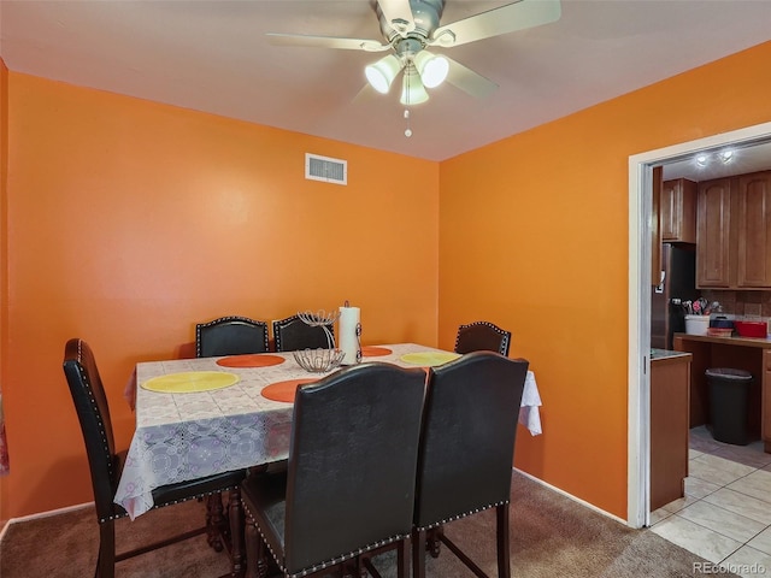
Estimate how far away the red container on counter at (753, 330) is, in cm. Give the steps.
Endpoints: (734, 329), (767, 329)
Actual size ~ 27.9 cm
Apparent size = 767 - 734 = 33 px
Focal length ~ 410 px
Distance from the camera = focal length * actual size / apparent size = 410 * 27.9 / 33 = 346.6 cm
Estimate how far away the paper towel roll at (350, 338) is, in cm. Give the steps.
Endpoints: (349, 305), (349, 365)
Actual size ~ 29.6 cm
Apparent size = 365 - 305 = 60 px
Distance from the camera = focal length * actual size / apparent size = 410 * 29.6 / 60 = 202.3 cm
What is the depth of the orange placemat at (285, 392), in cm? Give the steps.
Endpoints: (267, 385), (317, 380)
Actual size ~ 20.0 cm
Apparent size = sqrt((317 - 267)**2 + (385 - 380)**2) = 50 px
Distance from the camera = focal length * actual size / apparent size = 410 * 20.0 / 50 = 164.0 cm
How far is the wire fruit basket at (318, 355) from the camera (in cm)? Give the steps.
Endpoints: (319, 312), (319, 374)
Actual size ~ 31.1 cm
Apparent size = 374 - 312 = 62 px
Distance from the camera = focal length * actual size / apparent size = 410 * 31.1 / 62 = 205.7 cm
